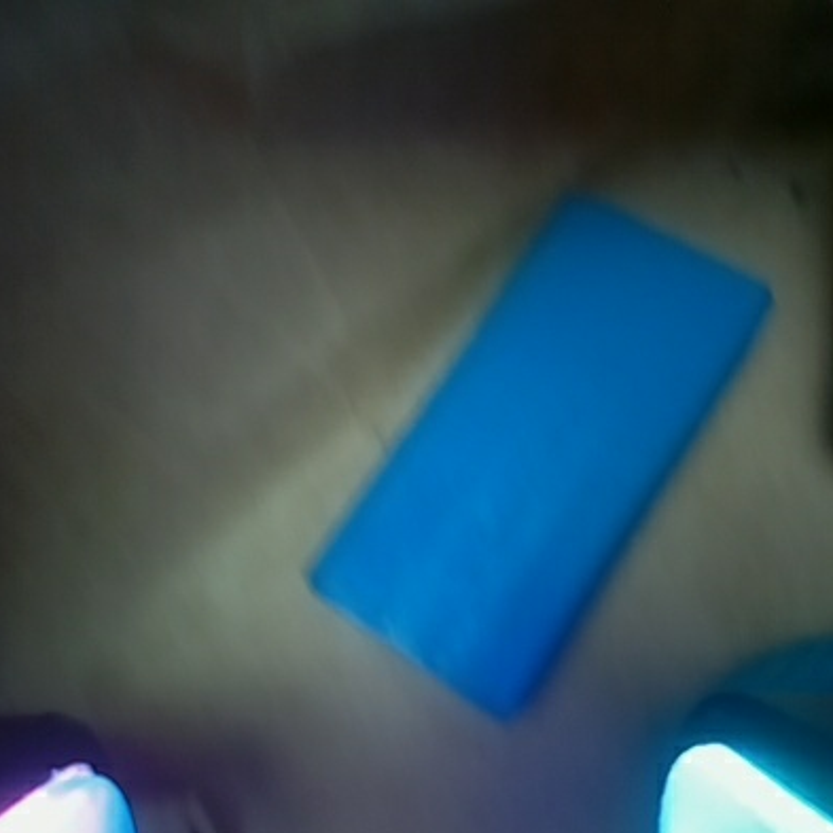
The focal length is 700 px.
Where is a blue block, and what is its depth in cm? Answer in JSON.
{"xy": [499, 514], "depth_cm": 8.5}
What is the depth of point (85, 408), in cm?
8.8
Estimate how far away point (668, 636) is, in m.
0.09
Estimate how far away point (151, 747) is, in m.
0.10
